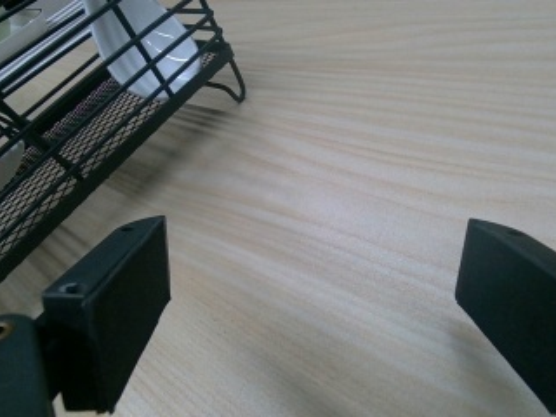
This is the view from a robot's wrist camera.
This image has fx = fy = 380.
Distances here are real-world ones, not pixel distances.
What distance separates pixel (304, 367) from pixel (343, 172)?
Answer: That's roughly 7.7 cm.
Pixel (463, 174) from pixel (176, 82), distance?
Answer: Around 12.9 cm.
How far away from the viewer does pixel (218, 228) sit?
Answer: The depth is 15.7 cm.
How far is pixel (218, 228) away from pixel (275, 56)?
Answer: I get 12.4 cm.
